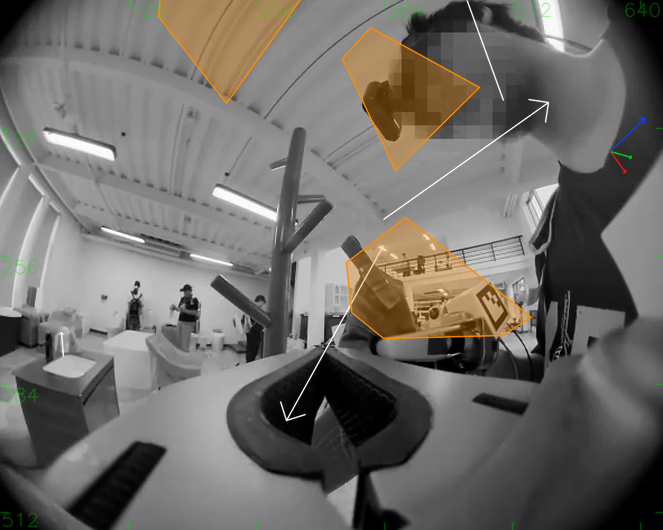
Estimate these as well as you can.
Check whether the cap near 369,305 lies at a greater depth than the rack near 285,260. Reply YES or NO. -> NO
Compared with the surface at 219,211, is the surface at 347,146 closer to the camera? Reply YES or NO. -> YES
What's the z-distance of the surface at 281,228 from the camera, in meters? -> 0.26
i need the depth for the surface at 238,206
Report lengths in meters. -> 2.53
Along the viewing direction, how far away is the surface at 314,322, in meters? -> 3.26
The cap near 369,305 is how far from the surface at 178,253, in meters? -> 5.63
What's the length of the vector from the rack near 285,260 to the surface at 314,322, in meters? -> 3.24
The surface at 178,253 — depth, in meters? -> 3.75
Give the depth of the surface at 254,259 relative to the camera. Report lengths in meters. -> 4.54
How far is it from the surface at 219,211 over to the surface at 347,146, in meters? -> 2.46
